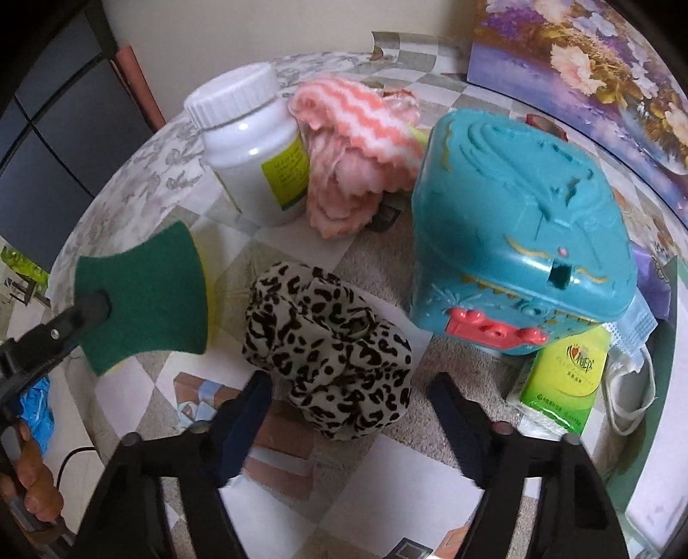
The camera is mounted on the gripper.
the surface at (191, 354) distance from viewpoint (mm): 141
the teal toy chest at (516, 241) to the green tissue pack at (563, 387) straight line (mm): 90
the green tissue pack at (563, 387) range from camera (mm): 88
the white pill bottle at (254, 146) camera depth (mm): 111
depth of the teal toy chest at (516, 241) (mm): 52
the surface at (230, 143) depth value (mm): 106
